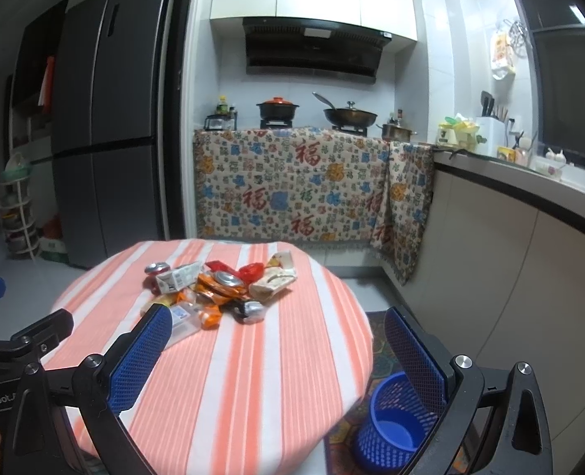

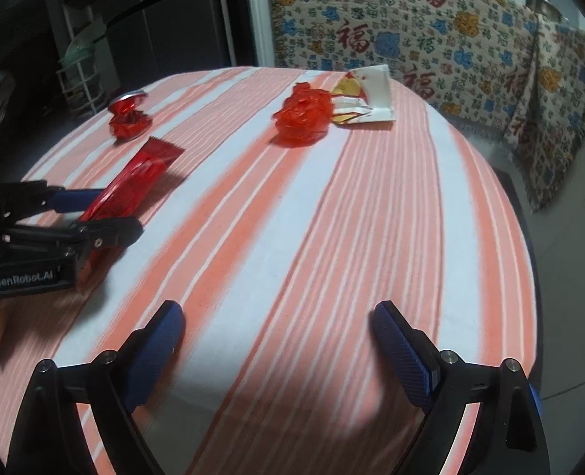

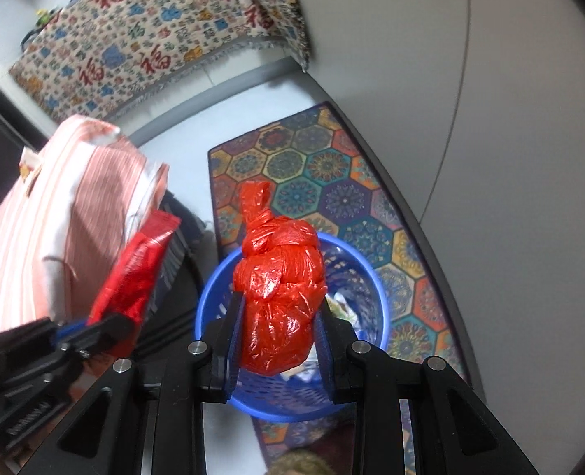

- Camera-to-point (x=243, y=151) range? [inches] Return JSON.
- {"estimate_in": 31.8}
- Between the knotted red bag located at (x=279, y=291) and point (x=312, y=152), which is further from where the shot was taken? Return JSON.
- {"estimate": "point (x=312, y=152)"}
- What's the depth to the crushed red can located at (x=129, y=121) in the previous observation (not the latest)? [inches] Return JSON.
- {"estimate_in": 8.9}
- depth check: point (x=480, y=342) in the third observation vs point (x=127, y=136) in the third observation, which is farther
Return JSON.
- {"estimate": "point (x=127, y=136) in the third observation"}
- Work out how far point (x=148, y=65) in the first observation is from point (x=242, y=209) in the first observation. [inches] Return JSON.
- {"estimate_in": 35.9}
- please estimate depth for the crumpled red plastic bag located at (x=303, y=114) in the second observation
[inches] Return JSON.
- {"estimate_in": 7.6}
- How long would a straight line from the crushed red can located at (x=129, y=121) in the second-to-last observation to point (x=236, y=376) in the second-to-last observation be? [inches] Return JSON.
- {"estimate_in": 11.3}
